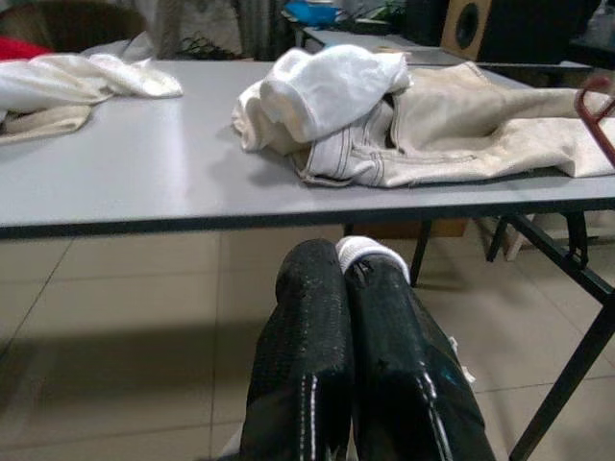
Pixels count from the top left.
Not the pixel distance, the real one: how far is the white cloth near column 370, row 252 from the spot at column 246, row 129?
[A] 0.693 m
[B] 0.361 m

[B] 0.361 m

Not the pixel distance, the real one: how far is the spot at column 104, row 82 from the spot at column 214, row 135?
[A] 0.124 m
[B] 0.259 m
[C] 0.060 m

[B] 0.259 m

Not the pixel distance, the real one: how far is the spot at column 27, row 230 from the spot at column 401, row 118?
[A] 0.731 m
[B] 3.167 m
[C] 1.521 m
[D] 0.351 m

[D] 0.351 m

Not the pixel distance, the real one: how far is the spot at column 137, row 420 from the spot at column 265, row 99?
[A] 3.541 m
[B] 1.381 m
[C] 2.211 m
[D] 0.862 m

[D] 0.862 m

